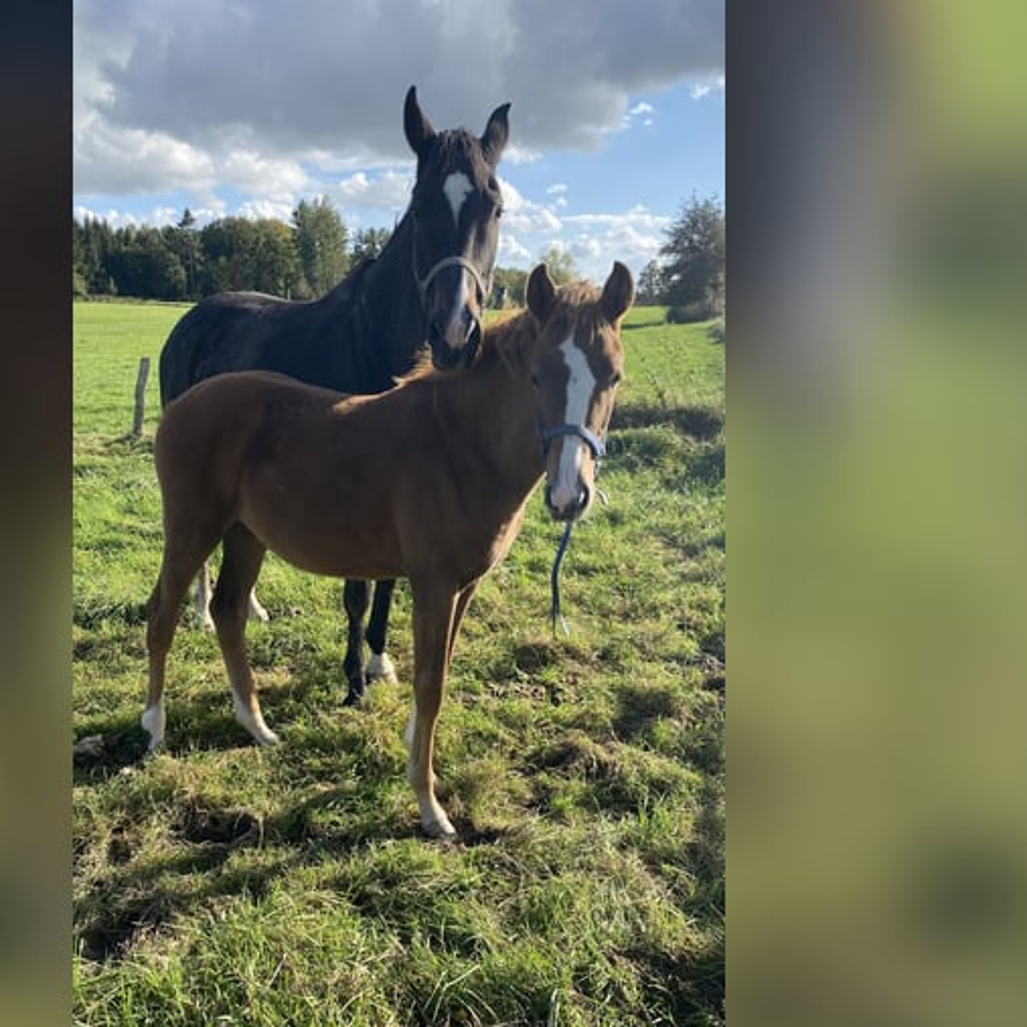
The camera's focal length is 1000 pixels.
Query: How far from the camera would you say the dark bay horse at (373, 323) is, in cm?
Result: about 351.6 centimetres
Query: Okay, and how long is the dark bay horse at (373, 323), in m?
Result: about 2.006 metres
